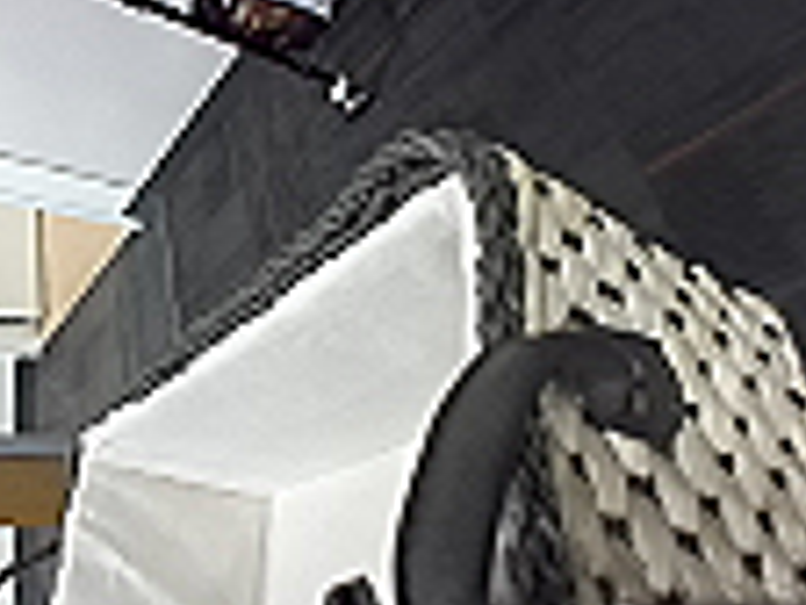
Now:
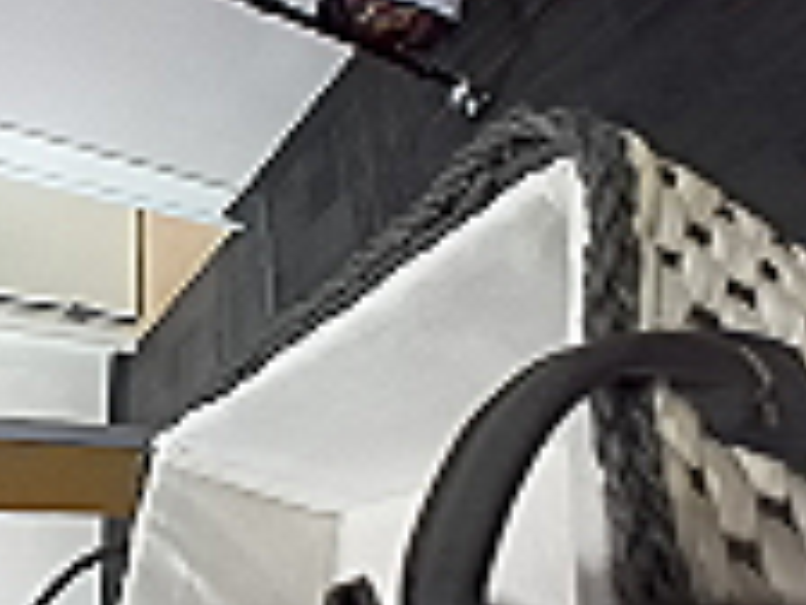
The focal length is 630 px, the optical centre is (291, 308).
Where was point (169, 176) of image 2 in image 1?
[65, 176]
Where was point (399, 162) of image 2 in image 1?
[290, 157]
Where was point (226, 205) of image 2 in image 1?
[125, 204]
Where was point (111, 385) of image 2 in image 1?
[17, 391]
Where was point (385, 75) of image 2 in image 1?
[269, 75]
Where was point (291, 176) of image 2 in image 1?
[187, 174]
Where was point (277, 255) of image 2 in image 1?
[177, 253]
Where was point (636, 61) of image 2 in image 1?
[497, 60]
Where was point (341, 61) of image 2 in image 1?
[226, 61]
